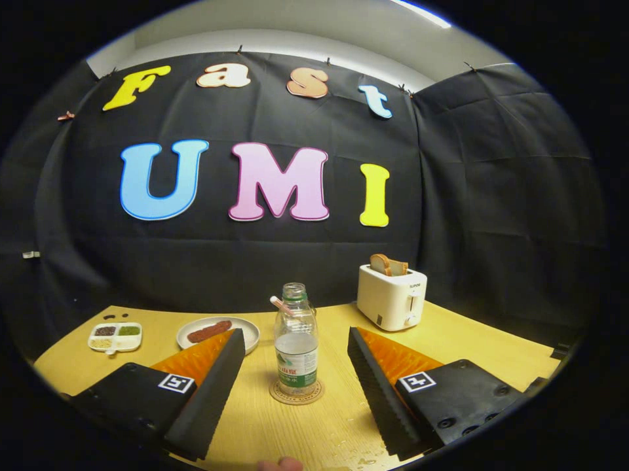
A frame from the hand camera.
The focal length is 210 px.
how far is it the table at pixel (466, 340) to the cloth wall at pixel (466, 196)
In m, please. Number only.
=> 0.79
Work out whether the bottle at pixel (295, 340) or the cloth wall at pixel (466, 196) is the more distant one.
=> cloth wall
Which one is closer up, the table at pixel (466, 340) or point (272, 394)?
=> point (272, 394)
Compute the depth difference, point (152, 263) minus point (297, 318). In m, please. Number only.
=> 0.29
1 m: is point (167, 308) farther than that from the camera? Answer yes or no.
=> No
